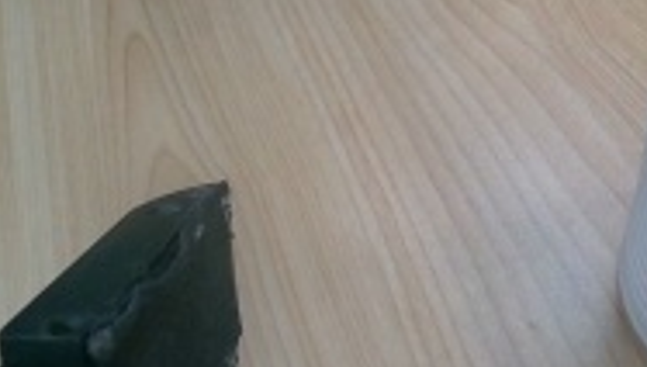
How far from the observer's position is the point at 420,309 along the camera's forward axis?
20.1cm

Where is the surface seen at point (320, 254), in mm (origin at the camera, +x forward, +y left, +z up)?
(219, 0, -20)

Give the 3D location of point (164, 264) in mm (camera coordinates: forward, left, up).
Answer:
(81, 16, -8)

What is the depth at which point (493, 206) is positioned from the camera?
0.703ft

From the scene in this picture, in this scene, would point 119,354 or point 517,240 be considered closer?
point 119,354

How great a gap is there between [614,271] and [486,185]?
46mm

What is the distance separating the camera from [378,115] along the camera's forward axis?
243 millimetres

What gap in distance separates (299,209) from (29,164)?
0.095m

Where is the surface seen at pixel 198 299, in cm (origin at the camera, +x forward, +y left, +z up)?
(8.8, 1.3, -1.3)

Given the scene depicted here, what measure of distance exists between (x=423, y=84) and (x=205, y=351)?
17.1 centimetres

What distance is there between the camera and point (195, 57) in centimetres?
27.6

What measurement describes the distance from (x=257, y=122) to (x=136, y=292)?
0.179m

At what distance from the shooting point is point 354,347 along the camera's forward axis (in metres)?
0.200

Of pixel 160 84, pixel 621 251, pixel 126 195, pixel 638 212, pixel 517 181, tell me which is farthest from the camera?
pixel 160 84

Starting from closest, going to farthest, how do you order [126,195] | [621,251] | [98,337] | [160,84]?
[98,337] < [621,251] < [126,195] < [160,84]

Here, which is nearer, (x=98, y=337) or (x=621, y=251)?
(x=98, y=337)

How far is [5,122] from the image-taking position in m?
0.277

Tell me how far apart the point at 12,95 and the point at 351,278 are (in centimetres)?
14.7

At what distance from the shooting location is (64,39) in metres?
0.295

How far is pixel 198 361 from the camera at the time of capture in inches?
3.44

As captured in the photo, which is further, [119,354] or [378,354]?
[378,354]

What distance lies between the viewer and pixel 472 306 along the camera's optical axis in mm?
198

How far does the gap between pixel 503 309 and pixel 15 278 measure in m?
0.143
